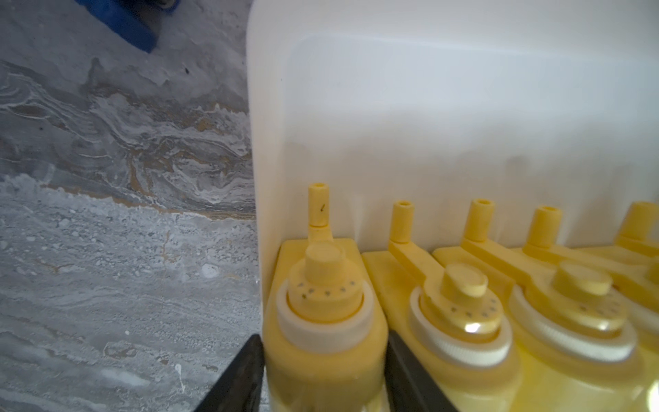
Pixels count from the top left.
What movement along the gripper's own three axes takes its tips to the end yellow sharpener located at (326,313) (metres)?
Right 0.001 m / up 0.031 m / back 0.014 m.
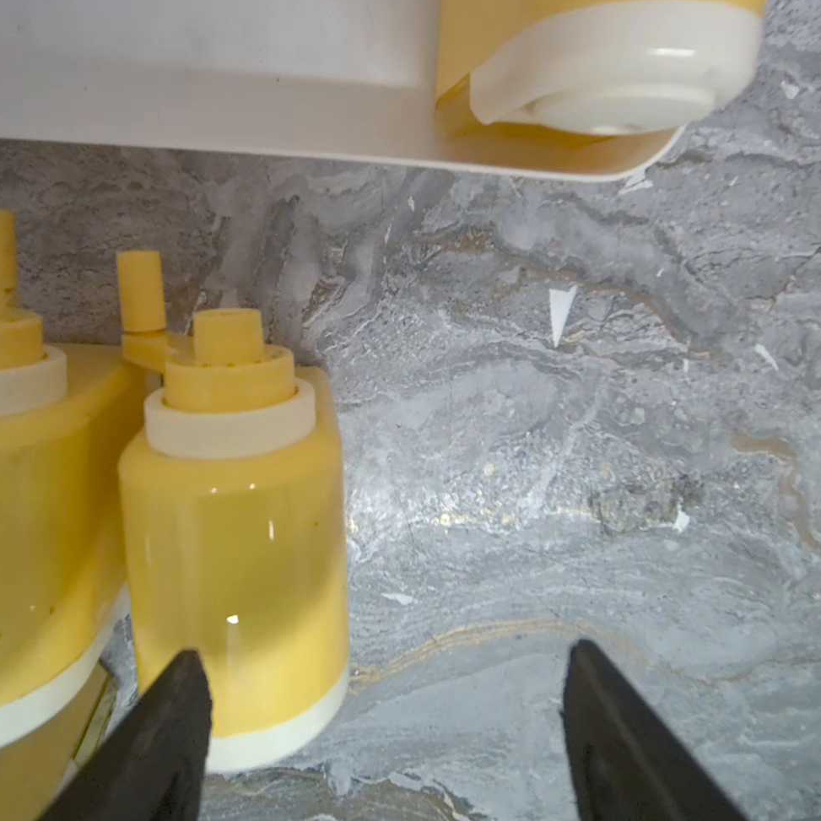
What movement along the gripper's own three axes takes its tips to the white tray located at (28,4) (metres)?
Left 0.097 m / up 0.096 m / forward 0.114 m.
